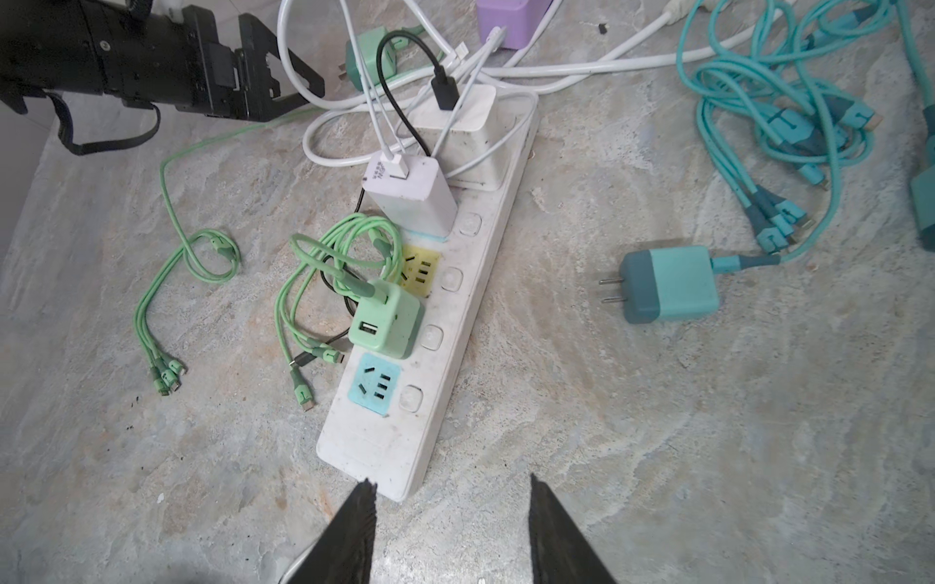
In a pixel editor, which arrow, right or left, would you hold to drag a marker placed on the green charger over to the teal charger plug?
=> Right.
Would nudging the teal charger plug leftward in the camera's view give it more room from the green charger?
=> No.
